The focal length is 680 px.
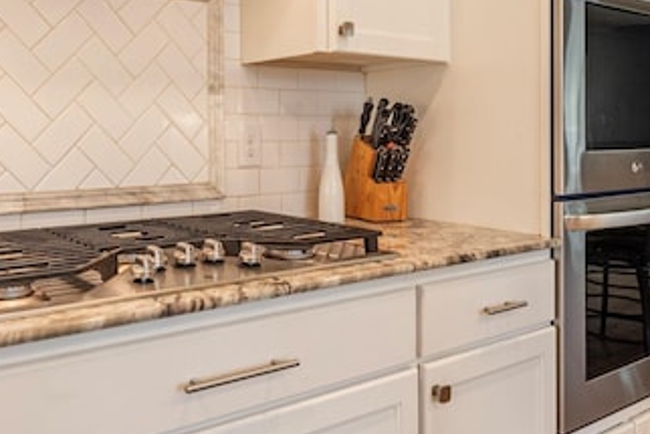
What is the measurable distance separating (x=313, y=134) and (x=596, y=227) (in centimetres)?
82

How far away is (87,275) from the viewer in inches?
46.8

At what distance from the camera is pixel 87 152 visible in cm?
167

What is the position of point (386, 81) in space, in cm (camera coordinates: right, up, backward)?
(19, 44, -225)

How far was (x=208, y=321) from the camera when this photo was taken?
116cm

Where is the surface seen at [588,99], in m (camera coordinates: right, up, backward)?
(0.68, 0.32, -1.95)

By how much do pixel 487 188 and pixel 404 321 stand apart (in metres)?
0.66

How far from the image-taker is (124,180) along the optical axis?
1.75 meters

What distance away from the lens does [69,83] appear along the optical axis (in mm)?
1615

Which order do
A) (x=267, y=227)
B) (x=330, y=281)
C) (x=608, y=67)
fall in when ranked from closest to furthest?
(x=330, y=281), (x=267, y=227), (x=608, y=67)

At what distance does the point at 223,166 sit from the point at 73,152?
0.47 m

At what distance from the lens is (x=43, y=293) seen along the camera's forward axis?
1.06 m

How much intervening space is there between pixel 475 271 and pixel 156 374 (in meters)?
0.85

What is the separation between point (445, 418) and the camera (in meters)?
1.64

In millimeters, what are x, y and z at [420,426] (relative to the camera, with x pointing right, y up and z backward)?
(191, -441, -1591)

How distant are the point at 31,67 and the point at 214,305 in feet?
2.74

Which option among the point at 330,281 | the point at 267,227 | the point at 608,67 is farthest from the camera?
the point at 608,67

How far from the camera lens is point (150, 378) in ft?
3.57

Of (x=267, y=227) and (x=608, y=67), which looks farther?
(x=608, y=67)

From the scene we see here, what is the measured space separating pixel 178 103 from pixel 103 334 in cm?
96

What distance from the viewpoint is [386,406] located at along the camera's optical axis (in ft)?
4.91

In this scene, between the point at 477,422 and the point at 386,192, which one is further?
the point at 386,192

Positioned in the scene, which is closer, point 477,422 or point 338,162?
point 477,422
